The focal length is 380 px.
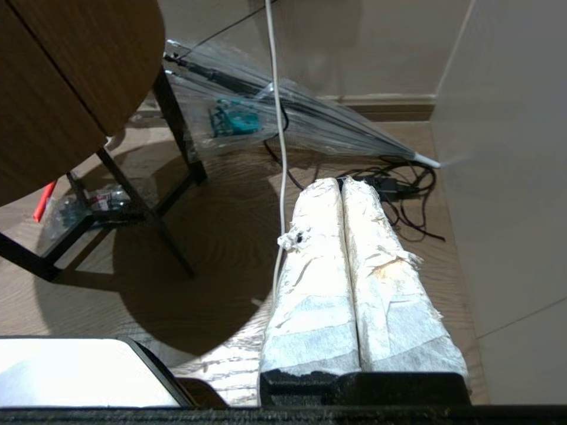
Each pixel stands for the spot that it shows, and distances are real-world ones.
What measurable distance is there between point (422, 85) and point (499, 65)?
0.285 meters

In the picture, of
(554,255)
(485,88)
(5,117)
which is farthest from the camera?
(485,88)

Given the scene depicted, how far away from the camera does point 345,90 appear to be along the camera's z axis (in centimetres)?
86.2

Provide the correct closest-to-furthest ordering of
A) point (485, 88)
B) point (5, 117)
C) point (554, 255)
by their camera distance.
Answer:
point (5, 117) → point (554, 255) → point (485, 88)

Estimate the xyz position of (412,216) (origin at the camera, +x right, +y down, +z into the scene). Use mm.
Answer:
(287, 8, 827)

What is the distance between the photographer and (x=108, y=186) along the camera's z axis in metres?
0.851

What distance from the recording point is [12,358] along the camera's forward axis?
46.8 cm

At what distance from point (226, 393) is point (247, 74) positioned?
2.022 feet

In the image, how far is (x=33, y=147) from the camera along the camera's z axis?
1.095 ft

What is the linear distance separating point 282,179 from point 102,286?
1.399 feet

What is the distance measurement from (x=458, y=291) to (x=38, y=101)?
72.9cm

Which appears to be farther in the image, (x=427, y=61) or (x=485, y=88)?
(x=427, y=61)

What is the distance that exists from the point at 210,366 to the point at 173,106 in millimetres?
467

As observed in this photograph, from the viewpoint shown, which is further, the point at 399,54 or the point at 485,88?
the point at 399,54

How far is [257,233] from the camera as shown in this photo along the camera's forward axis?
80.7 centimetres

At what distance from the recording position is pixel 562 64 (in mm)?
411

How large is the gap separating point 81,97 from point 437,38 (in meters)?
0.651

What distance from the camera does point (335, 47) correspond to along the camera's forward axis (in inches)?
29.64

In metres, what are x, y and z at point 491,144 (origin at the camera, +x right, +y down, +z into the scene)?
(0.339, -0.111, 0.597)

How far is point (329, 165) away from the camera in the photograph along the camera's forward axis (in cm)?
89.7

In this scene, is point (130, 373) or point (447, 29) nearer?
point (130, 373)

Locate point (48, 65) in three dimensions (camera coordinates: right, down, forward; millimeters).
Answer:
(-174, -109, 291)

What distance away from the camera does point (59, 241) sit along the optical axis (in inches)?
29.95
